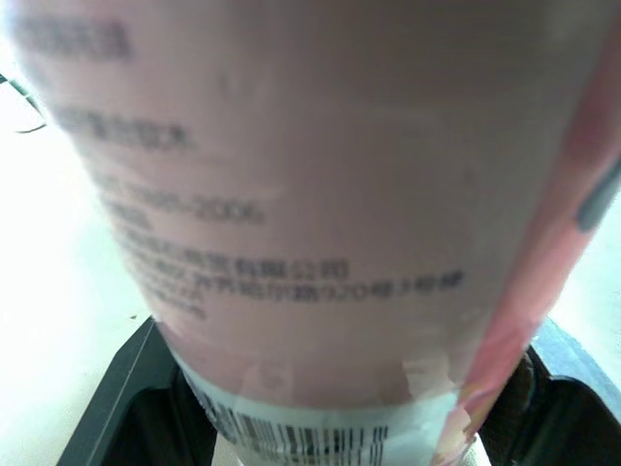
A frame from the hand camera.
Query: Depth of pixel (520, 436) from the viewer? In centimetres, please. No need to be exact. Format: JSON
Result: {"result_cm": 6}
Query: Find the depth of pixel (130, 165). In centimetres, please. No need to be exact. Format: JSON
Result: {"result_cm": 5}
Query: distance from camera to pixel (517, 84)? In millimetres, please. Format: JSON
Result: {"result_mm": 38}
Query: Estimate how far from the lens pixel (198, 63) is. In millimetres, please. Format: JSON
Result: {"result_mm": 37}
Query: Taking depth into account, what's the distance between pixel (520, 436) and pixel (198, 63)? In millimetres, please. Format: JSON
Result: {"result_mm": 74}
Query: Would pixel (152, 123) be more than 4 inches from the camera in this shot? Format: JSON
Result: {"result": false}
